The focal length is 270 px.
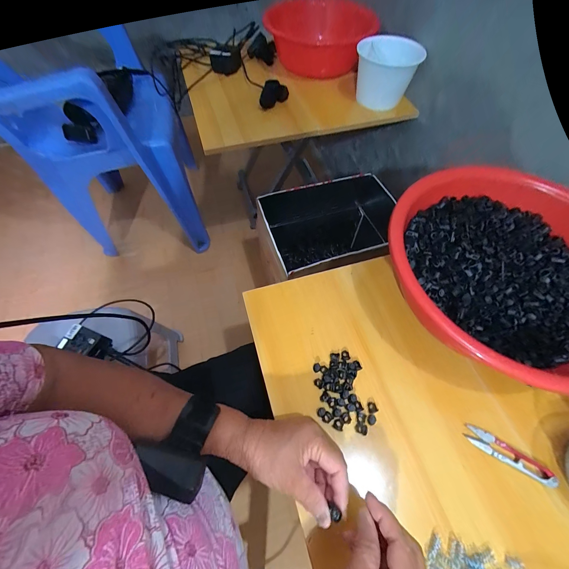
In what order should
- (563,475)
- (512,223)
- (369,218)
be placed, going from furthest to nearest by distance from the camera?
1. (369,218)
2. (512,223)
3. (563,475)

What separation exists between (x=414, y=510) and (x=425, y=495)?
0.073 feet

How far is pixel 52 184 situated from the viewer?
29.28 inches

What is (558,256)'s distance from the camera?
1.324 feet

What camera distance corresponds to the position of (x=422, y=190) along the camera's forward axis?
42.4cm

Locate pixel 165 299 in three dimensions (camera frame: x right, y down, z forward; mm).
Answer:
(-441, 54, 991)

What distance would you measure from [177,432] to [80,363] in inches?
4.88

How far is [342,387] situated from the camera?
1.229 ft

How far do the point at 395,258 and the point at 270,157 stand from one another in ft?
2.631

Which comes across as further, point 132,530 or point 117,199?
point 117,199

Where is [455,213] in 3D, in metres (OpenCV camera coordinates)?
(0.287, -0.119, 0.447)

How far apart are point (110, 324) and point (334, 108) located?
95.9 cm

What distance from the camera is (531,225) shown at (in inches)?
16.97

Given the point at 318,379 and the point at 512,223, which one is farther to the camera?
the point at 512,223

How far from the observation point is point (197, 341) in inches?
37.64

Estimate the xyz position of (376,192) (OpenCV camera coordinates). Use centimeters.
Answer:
(31.2, -31.1, 90.4)

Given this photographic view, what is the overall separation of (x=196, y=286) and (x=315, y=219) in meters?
0.489

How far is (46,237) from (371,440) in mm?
1380

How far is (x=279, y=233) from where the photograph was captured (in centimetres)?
93.0

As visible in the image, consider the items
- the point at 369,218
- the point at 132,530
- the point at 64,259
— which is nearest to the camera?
the point at 132,530

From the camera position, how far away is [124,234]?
110.7 centimetres

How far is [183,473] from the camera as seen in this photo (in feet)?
0.803

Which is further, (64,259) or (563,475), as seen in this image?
(64,259)
